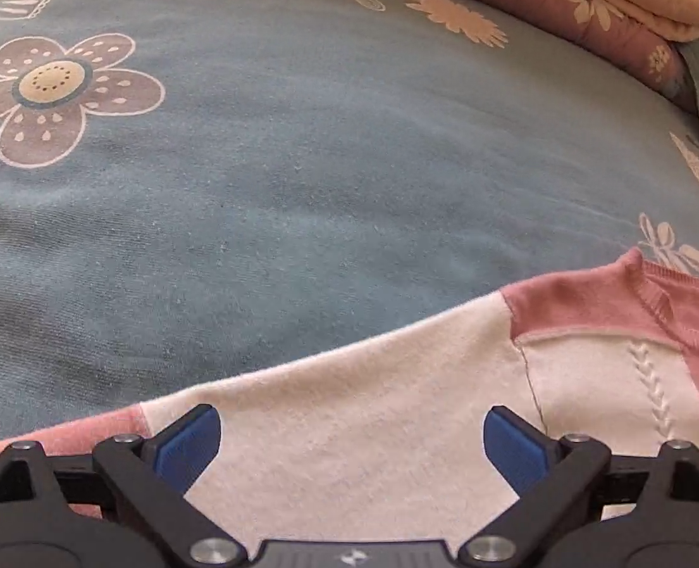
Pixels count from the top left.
Q: Estimate depth: the surface at 621,435. (in cm) Roughly is fine.
A: ~23 cm.
Q: Work out how far the surface at 398,524 is from the camera's viewpoint. (in cm) Roughly is fine.
A: ~17 cm.
Q: Verify: the surface at 203,189 has smaller depth from the camera than the surface at 460,466. Return a boolean.
A: False
Q: Depth reading at the surface at 646,164, in cm? Roughly is fine.
A: ~45 cm.
